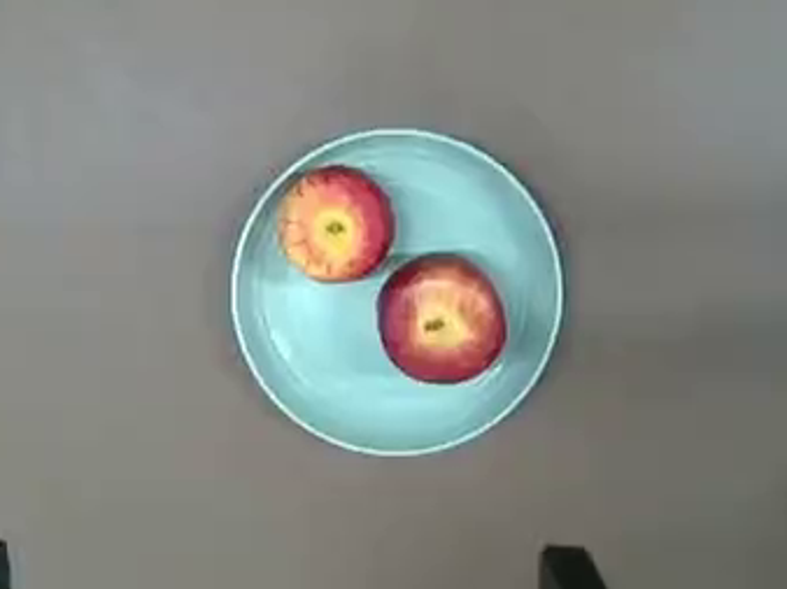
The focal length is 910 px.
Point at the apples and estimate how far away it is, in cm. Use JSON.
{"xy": [334, 224], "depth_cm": 50.9}
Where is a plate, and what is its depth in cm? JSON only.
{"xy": [476, 203], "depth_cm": 55.2}
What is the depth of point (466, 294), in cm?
50.4
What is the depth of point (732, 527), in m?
0.572
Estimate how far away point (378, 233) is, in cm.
51.2
